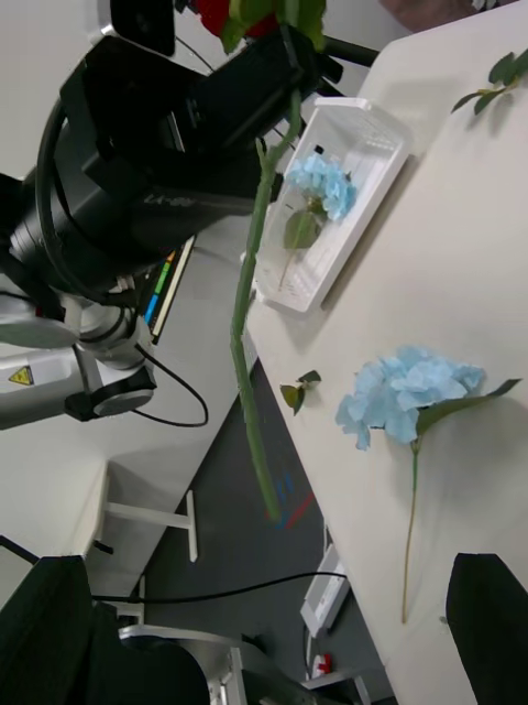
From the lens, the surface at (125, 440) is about 300 cm away.
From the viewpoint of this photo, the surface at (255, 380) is 295 cm away.
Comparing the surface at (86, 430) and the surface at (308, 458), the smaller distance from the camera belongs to the surface at (308, 458).
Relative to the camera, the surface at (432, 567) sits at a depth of 44 cm.
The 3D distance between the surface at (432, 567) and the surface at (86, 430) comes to 278 cm.
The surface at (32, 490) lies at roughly 299 cm from the camera.
